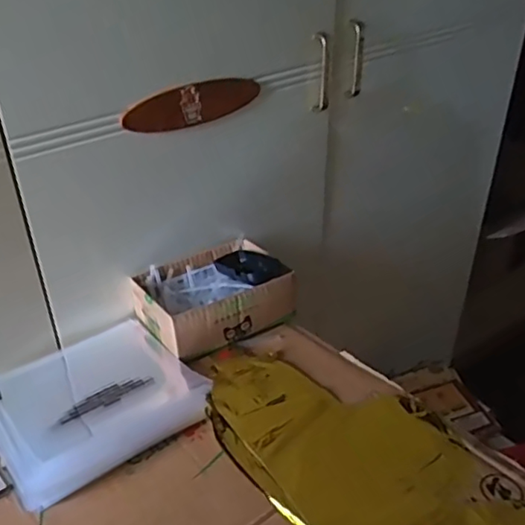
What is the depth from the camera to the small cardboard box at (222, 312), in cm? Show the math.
Edge pixels: (141, 322), (293, 271)
Physical size parallel to the image plane: about 21.2 cm
Size in the image = sqrt((293 - 141)^2 + (322 - 271)^2) = 160 px
Focal length: about 590 px
Depth = focal length * physical size / size in the image = 590 * 21.2 / 160 = 78.2 cm
